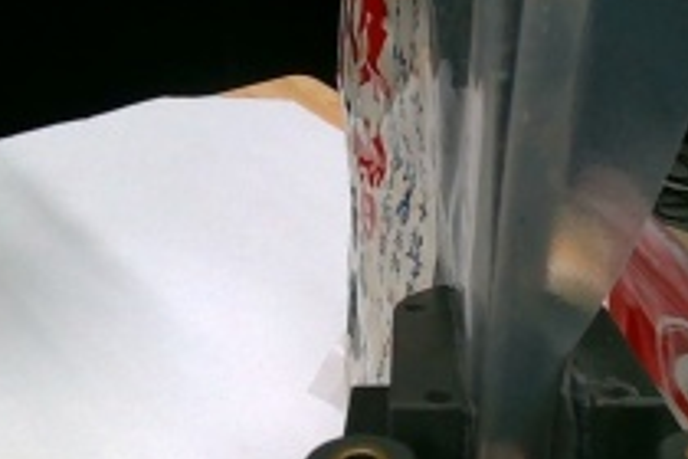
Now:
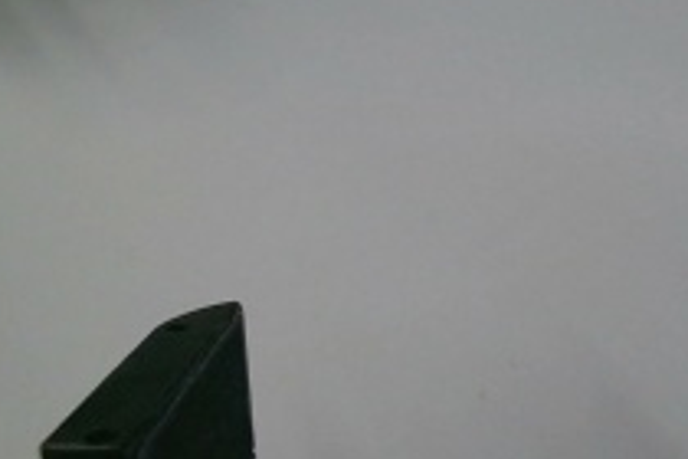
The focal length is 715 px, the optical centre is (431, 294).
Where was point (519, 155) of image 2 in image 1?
[238, 449]
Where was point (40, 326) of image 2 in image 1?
out of view
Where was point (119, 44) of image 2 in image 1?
out of view
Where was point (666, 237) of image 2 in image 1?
out of view
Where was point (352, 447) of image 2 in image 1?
out of view
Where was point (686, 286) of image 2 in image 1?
out of view
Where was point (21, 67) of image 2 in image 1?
out of view
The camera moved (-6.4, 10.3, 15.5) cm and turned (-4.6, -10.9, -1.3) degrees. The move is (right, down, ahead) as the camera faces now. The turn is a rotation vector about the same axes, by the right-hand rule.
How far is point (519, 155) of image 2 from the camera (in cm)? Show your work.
In image 1: (238, 449)
Lens distortion: small
Without the rotation = (238, 449) rotated by (4.6, 10.9, 1.3) degrees = (377, 383)
Parallax in y = 383 - 155 = 228 px
Pixels from centre = 383 - 294 = 89 px
Depth = (focal length * move down - pixels from centre * move ahead) / parallax = (715 * 10.3 - 89 * 15.5) / 228 = (7364.5 - 1379.5) / 228 = 5985 / 228 = 26.2 cm
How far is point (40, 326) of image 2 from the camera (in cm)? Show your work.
In image 1: out of view, so can't triangulate
Estimated depth ~ 20.2 cm
